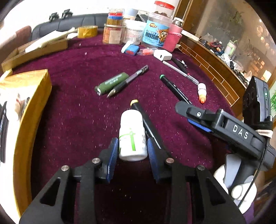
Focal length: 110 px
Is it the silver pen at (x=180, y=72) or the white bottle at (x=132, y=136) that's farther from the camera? The silver pen
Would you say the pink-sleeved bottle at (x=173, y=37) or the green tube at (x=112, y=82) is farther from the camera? The pink-sleeved bottle
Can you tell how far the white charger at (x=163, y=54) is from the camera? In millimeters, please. 320mm
